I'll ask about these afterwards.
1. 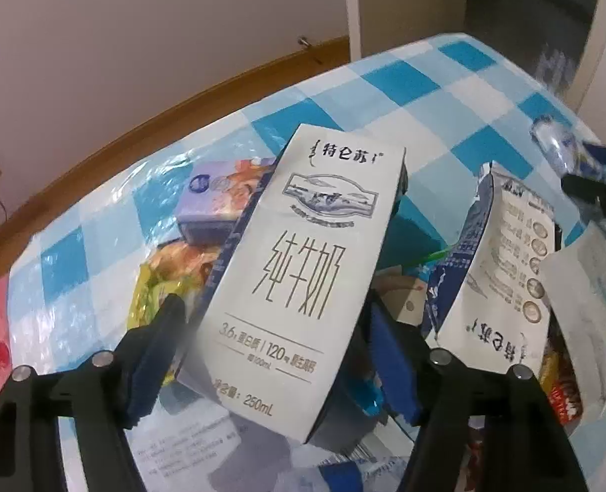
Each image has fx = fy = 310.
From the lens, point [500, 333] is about 101 millimetres away.
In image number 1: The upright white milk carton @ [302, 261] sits 113 millimetres from the camera.
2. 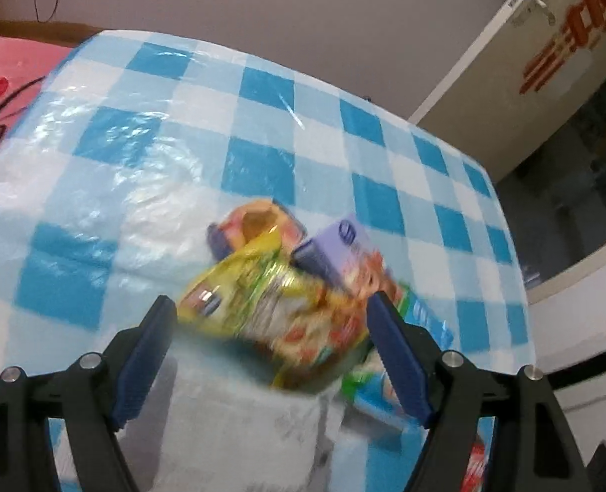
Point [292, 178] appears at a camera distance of 239 millimetres.
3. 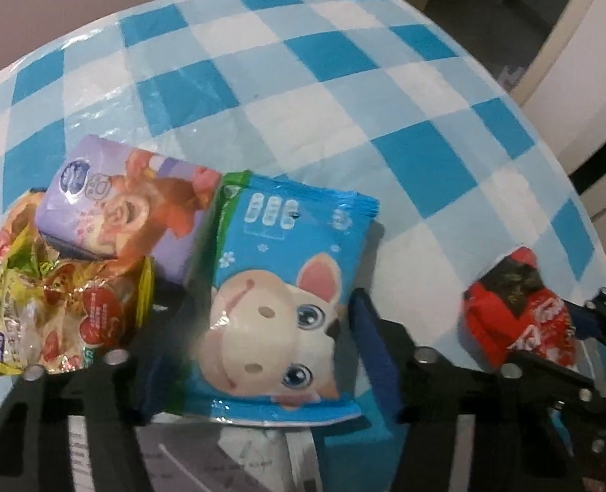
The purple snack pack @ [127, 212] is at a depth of 102 millimetres.
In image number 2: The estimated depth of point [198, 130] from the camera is 217 millimetres.
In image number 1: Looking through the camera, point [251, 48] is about 1060 millimetres away.
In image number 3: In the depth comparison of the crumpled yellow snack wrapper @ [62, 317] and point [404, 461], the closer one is point [404, 461].
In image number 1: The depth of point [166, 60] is 916 millimetres.
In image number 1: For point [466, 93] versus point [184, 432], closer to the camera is point [184, 432].
